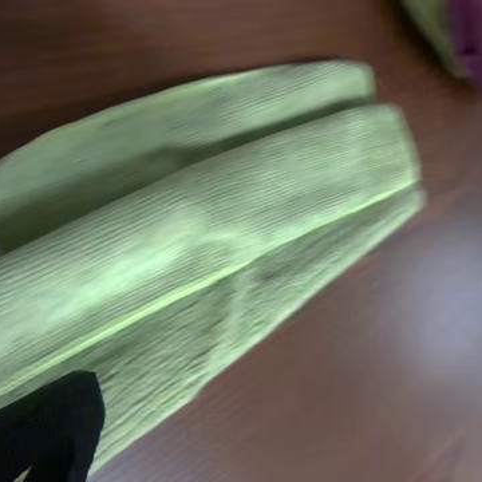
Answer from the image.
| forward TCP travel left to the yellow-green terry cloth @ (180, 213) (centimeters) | 10.7 |
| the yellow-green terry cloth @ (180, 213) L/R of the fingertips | left |
